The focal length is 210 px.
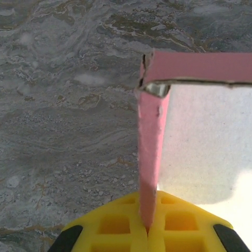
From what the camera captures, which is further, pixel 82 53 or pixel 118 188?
pixel 82 53

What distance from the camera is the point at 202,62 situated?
5.7cm

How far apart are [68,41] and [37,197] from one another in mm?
171

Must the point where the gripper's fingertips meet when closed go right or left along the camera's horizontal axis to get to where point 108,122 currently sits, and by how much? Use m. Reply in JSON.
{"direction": "left", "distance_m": 0.025}

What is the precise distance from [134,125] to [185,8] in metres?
0.159

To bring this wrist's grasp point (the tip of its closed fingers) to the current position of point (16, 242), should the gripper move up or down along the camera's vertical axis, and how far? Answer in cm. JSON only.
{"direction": "down", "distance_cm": 5.1}

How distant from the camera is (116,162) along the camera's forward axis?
170mm

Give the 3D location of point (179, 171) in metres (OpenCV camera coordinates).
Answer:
(0.022, 0.019, 0.083)

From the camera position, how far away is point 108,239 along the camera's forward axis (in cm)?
5.8

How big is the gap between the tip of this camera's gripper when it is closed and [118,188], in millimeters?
71

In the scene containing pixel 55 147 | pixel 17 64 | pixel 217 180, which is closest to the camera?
pixel 217 180

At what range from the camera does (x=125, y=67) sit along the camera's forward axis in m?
0.211

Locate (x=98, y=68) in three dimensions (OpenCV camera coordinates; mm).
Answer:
(-28, -60, 216)

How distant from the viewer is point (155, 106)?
0.047 m

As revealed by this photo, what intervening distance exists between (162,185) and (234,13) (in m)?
0.223

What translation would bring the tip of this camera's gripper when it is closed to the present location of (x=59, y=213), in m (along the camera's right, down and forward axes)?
(-0.060, 0.031, 0.068)

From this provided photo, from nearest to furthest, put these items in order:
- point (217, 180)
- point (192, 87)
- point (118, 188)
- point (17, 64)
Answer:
point (192, 87) → point (217, 180) → point (118, 188) → point (17, 64)

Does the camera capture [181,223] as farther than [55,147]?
No

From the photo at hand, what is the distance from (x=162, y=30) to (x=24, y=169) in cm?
19.6

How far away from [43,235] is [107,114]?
10.7 centimetres

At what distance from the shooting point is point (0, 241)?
0.160 metres

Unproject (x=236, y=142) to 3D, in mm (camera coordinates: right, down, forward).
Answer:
(40, 6, 70)

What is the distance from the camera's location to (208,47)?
0.202 meters

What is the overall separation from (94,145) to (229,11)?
20.7 centimetres

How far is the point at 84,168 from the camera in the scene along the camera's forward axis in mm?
172

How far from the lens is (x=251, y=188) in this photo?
0.081m
